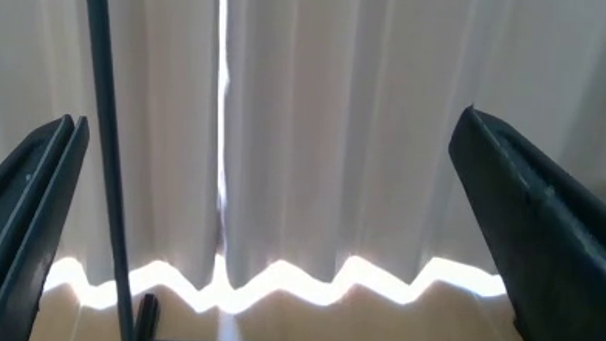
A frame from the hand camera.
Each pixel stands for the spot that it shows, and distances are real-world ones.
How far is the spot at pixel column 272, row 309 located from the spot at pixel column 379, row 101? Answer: 460 millimetres
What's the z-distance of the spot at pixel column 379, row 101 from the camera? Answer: 874 millimetres
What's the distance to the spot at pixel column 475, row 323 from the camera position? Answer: 1046 millimetres
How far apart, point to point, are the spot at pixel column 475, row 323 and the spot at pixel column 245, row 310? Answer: 449 millimetres
